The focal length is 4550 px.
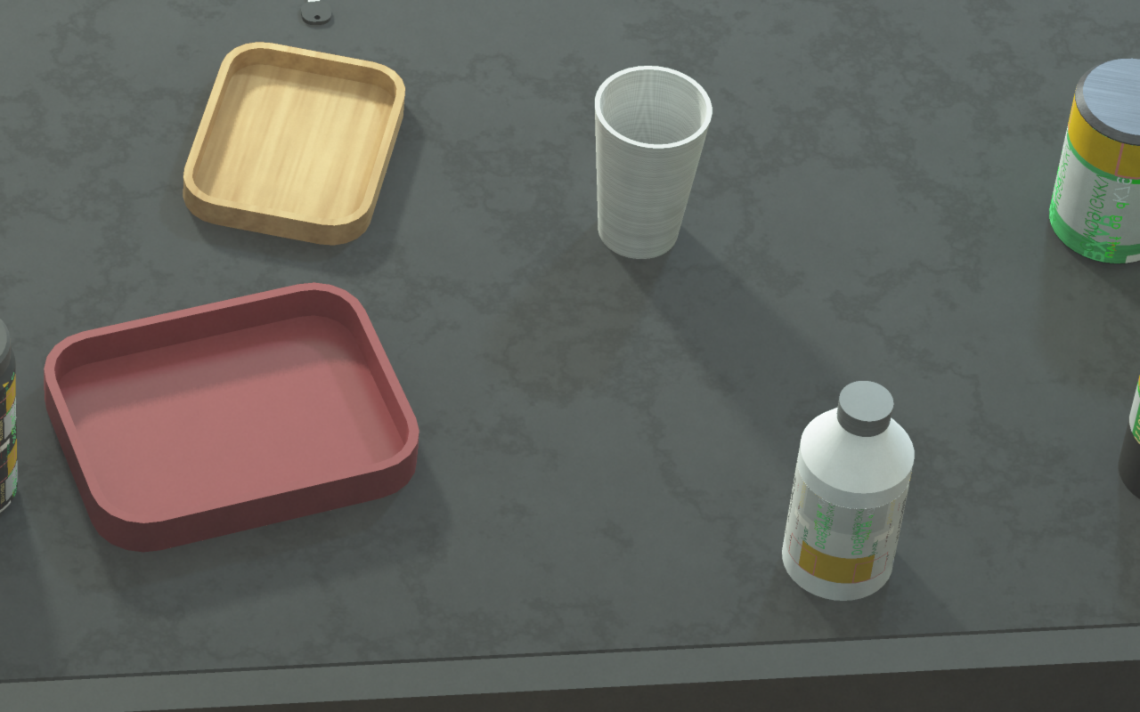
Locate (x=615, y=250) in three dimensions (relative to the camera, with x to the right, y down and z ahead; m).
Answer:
(0.028, -0.064, 2.744)

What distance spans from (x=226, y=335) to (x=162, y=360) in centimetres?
4.3

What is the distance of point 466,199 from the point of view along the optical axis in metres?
2.77

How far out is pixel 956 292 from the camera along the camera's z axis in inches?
108.07

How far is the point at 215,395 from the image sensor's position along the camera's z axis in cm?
263.9

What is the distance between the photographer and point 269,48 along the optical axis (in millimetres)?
2819

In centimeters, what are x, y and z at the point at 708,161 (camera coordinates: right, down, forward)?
(8.5, -12.0, 280.5)

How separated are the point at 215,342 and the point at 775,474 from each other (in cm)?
33.7

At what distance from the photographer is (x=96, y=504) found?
2550 millimetres

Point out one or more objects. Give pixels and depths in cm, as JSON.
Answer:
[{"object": "tray", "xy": [230, 416], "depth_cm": 262.9}]

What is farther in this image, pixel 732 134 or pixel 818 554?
pixel 732 134

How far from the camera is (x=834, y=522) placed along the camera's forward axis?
2526 millimetres

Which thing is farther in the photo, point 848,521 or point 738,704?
point 848,521

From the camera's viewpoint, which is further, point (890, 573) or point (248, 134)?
point (248, 134)

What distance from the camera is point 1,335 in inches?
98.10

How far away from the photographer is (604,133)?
8.772ft

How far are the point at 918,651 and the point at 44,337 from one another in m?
0.73

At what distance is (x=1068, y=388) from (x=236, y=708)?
785 millimetres
